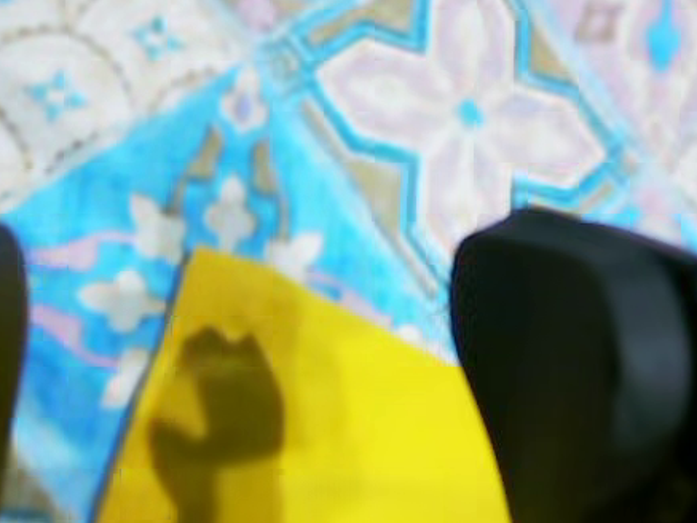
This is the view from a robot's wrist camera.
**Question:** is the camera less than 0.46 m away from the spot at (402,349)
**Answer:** yes

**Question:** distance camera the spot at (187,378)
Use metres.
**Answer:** 0.182 m

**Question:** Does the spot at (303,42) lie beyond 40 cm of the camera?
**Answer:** no

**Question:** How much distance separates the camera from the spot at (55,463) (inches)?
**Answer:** 6.6 in

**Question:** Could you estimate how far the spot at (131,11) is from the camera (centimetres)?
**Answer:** 20.3 cm

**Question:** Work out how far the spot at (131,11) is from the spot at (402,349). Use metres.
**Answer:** 0.100 m

